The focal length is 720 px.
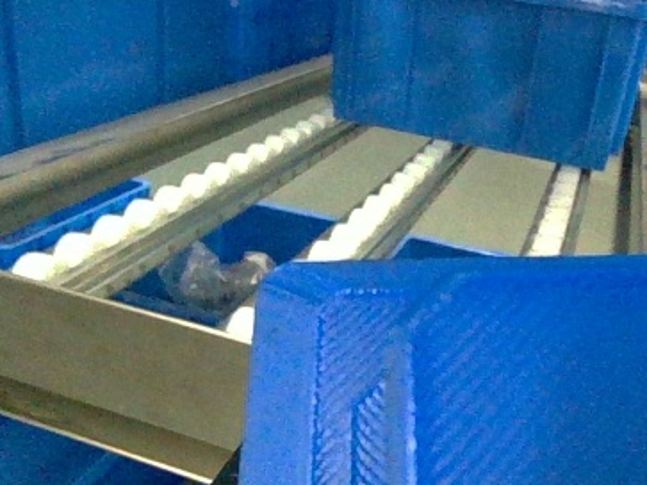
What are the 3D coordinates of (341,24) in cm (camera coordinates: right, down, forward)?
(2.0, -23.6, 78.9)

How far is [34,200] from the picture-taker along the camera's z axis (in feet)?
1.805

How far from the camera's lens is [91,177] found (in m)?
0.603

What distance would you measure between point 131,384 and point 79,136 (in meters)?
0.308

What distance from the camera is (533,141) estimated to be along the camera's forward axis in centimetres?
74.4

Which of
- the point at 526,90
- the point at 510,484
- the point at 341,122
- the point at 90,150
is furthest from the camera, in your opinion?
the point at 341,122

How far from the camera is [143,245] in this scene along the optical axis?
504 millimetres

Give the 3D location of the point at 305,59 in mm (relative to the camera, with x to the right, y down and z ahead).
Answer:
(-23, -255, 1025)

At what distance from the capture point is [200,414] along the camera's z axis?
1.235ft

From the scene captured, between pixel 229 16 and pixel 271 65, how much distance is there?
0.107 m

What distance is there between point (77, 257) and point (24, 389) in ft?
0.267

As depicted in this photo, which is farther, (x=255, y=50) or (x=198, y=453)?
(x=255, y=50)

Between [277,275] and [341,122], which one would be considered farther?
[341,122]

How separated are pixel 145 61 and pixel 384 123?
255 mm

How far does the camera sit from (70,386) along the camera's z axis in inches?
16.17

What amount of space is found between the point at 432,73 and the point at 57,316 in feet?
1.639

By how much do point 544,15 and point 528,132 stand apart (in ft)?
0.391

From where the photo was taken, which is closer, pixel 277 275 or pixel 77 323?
pixel 277 275

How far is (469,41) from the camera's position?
0.734 m

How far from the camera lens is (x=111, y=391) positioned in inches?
15.66

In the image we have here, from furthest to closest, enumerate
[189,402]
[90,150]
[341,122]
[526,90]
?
[341,122] → [526,90] → [90,150] → [189,402]

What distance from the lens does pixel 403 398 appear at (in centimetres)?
6.7

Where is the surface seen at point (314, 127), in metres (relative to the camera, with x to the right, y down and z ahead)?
(-0.008, -0.127, 0.809)
